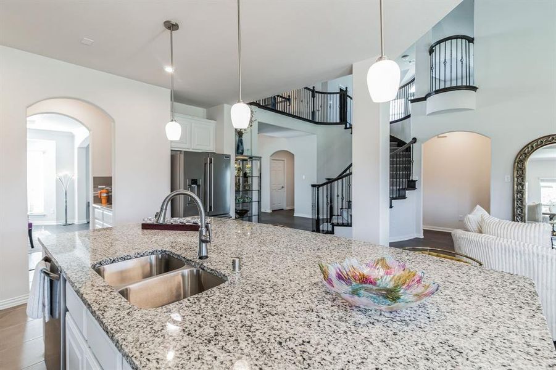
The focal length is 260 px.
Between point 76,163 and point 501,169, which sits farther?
point 76,163

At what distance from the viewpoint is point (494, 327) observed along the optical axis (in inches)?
29.1

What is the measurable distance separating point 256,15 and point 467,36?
501cm

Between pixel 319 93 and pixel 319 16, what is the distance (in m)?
6.24

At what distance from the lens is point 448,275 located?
114 centimetres

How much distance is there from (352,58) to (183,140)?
2874mm

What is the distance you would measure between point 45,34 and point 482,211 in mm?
4865

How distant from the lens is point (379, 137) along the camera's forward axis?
3.01 m

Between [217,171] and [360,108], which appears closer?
[360,108]

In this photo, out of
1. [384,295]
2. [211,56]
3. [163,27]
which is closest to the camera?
[384,295]

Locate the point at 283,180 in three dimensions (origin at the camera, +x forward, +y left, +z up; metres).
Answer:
(10.21, -0.22, 0.16)

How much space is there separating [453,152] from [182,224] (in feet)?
22.2

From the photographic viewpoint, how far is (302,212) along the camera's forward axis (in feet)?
27.1

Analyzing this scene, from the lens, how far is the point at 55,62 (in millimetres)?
3047

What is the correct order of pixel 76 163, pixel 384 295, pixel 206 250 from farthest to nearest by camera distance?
pixel 76 163 > pixel 206 250 > pixel 384 295

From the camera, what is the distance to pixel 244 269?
124 centimetres

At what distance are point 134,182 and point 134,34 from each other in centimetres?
194

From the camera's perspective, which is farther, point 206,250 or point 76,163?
point 76,163

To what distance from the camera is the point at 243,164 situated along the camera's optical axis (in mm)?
5867

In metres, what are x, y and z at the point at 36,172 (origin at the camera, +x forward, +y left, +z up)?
(7.32, 6.75, 0.35)

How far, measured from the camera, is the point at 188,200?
13.5 ft

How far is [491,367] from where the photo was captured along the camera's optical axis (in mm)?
580

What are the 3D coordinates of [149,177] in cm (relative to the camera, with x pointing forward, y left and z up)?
(383, 188, 11)
